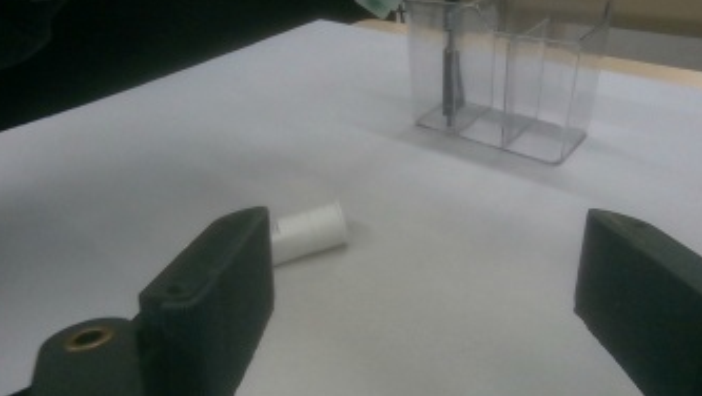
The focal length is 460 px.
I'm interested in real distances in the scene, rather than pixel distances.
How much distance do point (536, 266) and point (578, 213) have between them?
0.06 m

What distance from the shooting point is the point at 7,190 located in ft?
1.23

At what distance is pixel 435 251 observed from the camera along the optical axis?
257mm

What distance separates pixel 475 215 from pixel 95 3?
0.78 m

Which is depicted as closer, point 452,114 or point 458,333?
point 458,333

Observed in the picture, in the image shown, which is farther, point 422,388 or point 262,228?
point 422,388

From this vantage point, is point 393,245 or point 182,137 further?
point 182,137

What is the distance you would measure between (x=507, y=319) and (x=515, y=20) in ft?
0.75

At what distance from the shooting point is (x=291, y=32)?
637 mm

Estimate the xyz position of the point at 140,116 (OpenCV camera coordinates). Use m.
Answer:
(-0.203, -0.079, 0.460)

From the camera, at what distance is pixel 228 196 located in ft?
1.08

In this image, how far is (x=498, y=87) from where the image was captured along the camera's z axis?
0.31 meters

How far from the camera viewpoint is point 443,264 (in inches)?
9.78

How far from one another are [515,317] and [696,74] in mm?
408

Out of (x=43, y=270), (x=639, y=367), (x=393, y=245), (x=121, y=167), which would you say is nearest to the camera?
(x=639, y=367)

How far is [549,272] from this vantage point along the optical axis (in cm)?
23.3

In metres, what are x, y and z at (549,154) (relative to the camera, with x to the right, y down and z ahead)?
(0.138, -0.030, 0.310)

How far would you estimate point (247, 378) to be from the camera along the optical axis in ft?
0.68

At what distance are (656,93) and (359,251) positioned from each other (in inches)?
12.13

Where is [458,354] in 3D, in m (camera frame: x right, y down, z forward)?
(0.048, 0.070, 0.201)

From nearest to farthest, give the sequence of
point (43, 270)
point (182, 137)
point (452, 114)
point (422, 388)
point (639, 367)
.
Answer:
point (639, 367) → point (422, 388) → point (43, 270) → point (452, 114) → point (182, 137)

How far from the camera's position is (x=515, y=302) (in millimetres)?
221

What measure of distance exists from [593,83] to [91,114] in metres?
0.46
